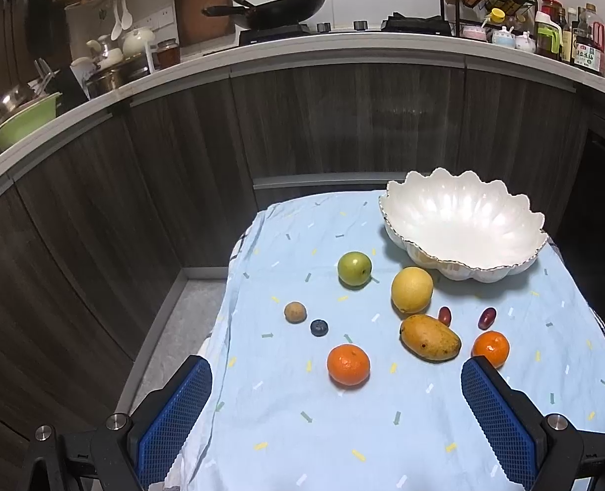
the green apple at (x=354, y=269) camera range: 40.9 cm.
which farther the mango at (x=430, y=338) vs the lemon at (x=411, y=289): The lemon.
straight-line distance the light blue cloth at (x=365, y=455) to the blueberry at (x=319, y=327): 16.6 cm.
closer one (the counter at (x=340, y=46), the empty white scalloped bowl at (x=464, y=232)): The empty white scalloped bowl.
